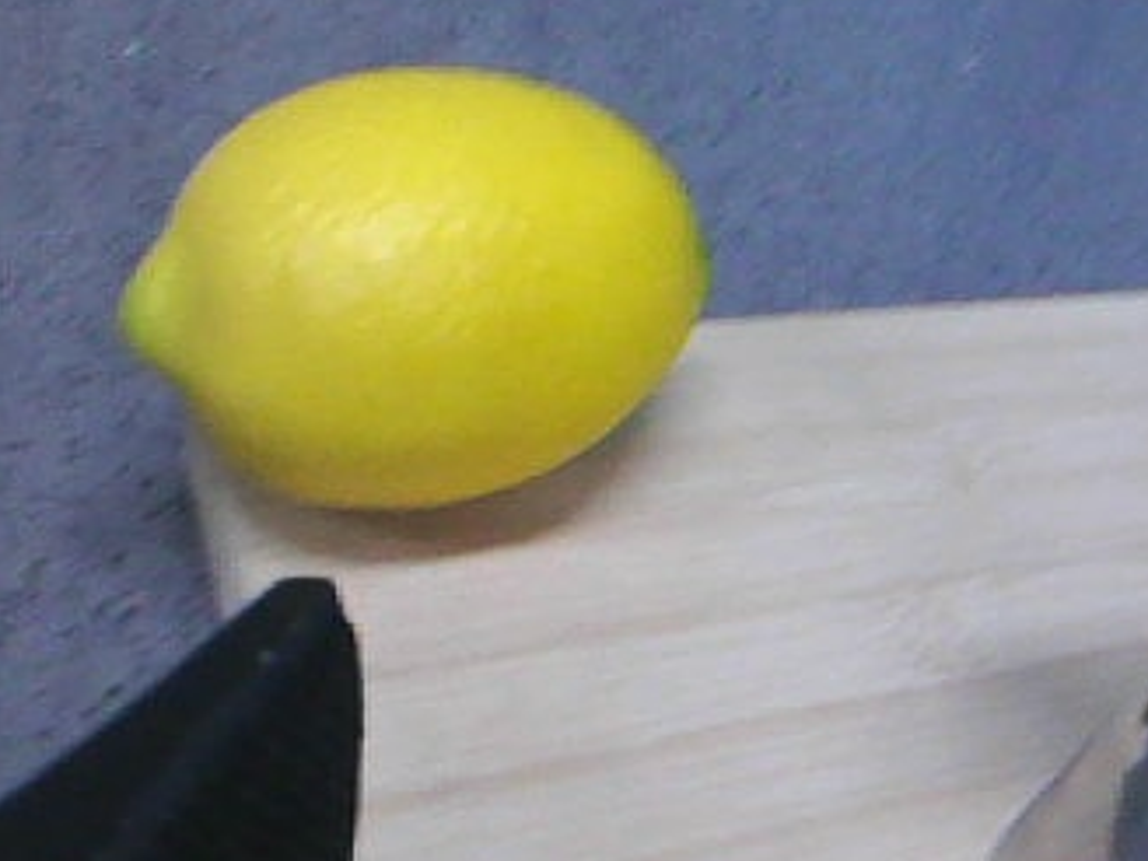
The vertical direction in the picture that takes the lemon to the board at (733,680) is down.
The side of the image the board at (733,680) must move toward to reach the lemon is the left.
